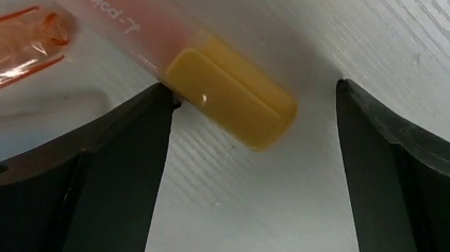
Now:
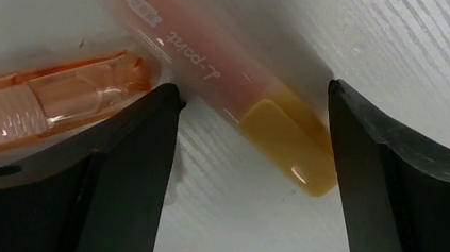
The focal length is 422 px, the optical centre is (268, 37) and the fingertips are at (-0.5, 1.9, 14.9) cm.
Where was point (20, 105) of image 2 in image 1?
out of view
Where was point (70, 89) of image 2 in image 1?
out of view
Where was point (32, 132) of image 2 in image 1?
out of view
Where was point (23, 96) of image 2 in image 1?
out of view
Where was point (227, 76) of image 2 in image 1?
[147, 28]
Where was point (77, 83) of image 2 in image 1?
out of view
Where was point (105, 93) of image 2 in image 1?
[22, 52]
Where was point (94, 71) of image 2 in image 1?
[6, 29]
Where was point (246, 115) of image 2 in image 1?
[170, 67]
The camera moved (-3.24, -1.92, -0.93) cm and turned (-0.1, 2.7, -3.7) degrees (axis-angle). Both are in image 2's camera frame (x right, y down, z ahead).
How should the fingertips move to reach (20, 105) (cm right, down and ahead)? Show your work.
In image 1: out of view, so can't triangulate
Estimated depth ≈ 14.0 cm
Right of the camera = (x − centre x) × depth / focal length = (20 − 268) × 14.0 / 422 = -8.2 cm
Down from the camera = (y − centre y) × depth / focal length = (105 − 37) × 14.0 / 422 = 2.3 cm
Offset = (right, down, depth) − fingertips = (-8.2, 2.3, 14.0) − (-0.5, 1.9, 14.9) = (-7.7, 0.4, -0.9) cm
Between the fingers? no
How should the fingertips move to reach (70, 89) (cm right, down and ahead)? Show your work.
In image 1: out of view, so can't triangulate
Estimated depth ≈ 14.0 cm
Right of the camera = (x − centre x) × depth / focal length = (70 − 268) × 14.0 / 422 = -6.6 cm
Down from the camera = (y − centre y) × depth / focal length = (89 − 37) × 14.0 / 422 = 1.7 cm
Offset = (right, down, depth) − fingertips = (-6.6, 1.7, 14.0) − (-0.5, 1.9, 14.9) = (-6.1, -0.2, -0.9) cm
Between the fingers? no
